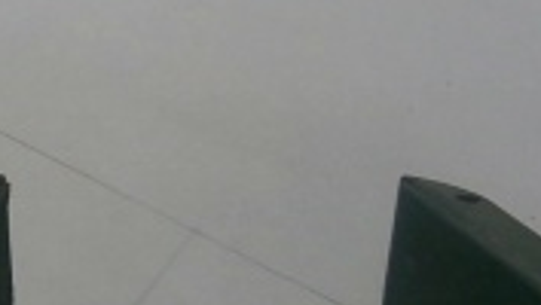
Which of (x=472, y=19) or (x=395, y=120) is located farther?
(x=472, y=19)

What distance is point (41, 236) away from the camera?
181 millimetres

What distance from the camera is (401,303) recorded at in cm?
10.3

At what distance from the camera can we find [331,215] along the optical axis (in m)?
0.185

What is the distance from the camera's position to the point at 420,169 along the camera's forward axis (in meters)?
0.195

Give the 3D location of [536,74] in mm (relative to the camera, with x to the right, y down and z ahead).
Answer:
(77, -23, 218)

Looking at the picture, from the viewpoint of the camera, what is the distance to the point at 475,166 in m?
0.195

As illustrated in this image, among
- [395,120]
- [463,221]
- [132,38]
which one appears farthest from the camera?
[132,38]

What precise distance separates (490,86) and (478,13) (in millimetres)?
34

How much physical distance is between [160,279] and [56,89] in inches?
3.30

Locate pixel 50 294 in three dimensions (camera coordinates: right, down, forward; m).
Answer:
(-0.059, 0.038, 0.169)

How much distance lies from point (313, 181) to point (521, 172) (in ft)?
0.178

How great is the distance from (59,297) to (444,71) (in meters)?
0.135

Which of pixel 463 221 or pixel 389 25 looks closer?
pixel 463 221

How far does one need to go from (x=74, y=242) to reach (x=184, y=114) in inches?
2.18

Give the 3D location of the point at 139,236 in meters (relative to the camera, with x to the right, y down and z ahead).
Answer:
(-0.037, 0.023, 0.181)

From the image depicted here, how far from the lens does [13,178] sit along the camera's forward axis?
0.194 m

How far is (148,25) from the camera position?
9.35 inches

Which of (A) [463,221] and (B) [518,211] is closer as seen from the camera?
(A) [463,221]

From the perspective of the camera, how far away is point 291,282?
0.565 feet

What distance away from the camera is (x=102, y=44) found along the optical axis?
0.763 ft

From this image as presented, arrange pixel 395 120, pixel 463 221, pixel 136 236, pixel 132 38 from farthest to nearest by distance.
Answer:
pixel 132 38
pixel 395 120
pixel 136 236
pixel 463 221

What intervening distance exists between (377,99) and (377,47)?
0.023 metres
